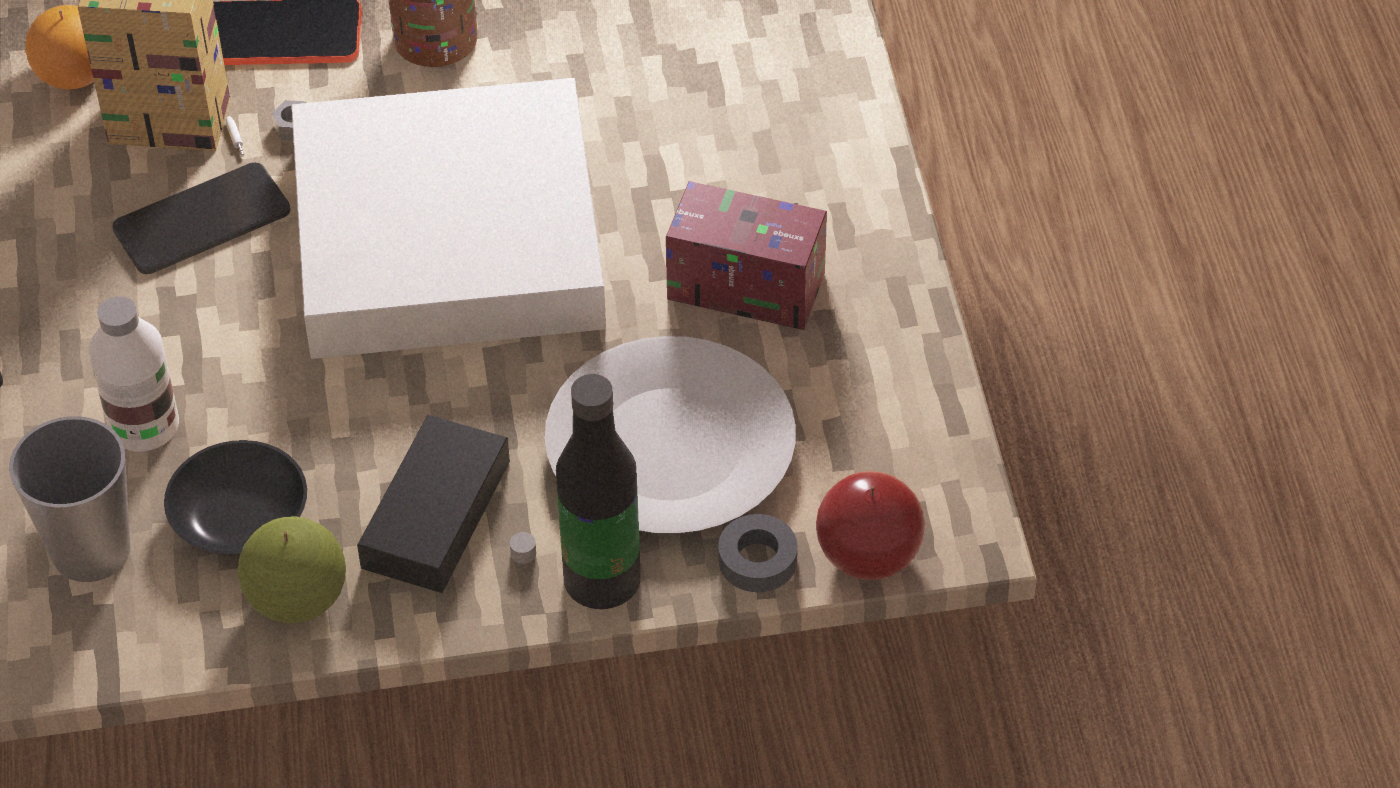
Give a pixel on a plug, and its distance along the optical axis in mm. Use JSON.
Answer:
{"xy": [234, 135], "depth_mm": 2709}

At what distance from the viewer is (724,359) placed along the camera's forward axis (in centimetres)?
253.5

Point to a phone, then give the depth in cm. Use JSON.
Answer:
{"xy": [289, 31], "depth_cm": 278.9}

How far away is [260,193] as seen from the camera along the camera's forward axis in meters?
2.665

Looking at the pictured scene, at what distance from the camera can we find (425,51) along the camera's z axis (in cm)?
274.9

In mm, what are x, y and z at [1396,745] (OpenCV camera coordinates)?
(682, 344, 3052)

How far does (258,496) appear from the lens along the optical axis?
2.466 meters

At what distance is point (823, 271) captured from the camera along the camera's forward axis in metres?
2.604

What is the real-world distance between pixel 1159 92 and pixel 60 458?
64.58 inches

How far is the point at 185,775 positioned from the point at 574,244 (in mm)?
795

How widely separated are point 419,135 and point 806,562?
52.2 cm

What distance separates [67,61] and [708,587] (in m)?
0.768

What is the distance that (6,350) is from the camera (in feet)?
8.425

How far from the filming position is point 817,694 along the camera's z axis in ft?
10.153

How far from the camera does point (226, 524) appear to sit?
2.449 m

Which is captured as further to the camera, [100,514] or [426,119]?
[426,119]

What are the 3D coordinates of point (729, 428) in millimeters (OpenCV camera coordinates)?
(24, 28, 2505)

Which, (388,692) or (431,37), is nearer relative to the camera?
(431,37)

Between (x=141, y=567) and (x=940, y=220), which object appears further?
(x=940, y=220)
